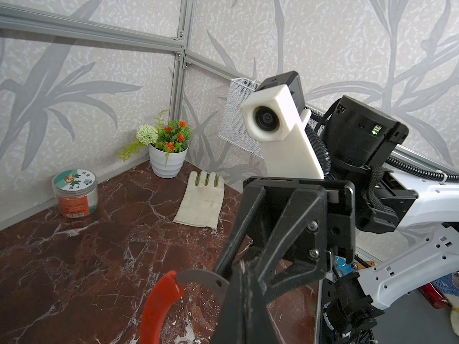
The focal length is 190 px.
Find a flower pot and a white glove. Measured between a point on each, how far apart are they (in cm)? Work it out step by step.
Flower pot: pixel (167, 170), depth ≈ 66.8 cm
White glove: pixel (198, 211), depth ≈ 61.9 cm
Difference in the image plane ≈ 17.2 cm
Depth difference = 66.8 - 61.9 = 4.9 cm
Total distance = √(difference in the image plane² + depth difference²) = √(17.2² + 4.9²) = 17.9 cm
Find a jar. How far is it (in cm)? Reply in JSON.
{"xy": [74, 184], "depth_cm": 45.7}
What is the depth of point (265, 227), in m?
0.17
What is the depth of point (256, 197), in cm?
16.0
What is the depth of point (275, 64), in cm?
60.8
